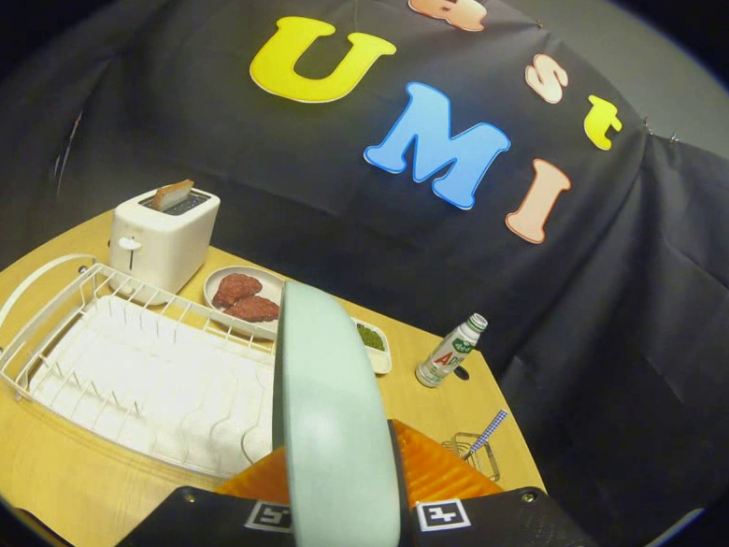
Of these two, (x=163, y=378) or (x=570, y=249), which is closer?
(x=163, y=378)

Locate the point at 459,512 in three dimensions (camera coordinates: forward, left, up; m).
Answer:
(0.053, -0.026, -0.071)

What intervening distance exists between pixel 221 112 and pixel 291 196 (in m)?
0.329

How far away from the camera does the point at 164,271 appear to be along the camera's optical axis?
0.391m

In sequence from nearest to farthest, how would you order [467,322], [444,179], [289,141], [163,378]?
[163,378] → [467,322] → [289,141] → [444,179]

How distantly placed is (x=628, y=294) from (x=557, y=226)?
0.365 meters

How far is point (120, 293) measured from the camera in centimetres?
37.0

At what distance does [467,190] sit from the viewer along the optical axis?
798mm

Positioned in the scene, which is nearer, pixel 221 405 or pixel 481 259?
pixel 221 405

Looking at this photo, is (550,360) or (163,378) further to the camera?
(550,360)

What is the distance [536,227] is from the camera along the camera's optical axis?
87.5cm

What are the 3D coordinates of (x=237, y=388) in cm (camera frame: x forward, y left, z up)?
(36.8, 17.6, -17.7)

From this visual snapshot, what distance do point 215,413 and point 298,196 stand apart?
600mm

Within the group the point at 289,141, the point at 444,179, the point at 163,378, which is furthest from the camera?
the point at 444,179

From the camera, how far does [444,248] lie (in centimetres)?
86.5

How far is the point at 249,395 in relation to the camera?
0.366 metres

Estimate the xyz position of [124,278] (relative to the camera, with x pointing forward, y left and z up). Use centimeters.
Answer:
(35.2, 35.3, 0.4)

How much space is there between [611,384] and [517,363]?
40.8cm

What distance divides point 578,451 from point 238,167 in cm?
135.5

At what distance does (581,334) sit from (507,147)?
0.739 meters

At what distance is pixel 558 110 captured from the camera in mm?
706

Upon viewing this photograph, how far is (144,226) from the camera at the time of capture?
1.127 feet

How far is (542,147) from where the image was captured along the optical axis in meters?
0.762
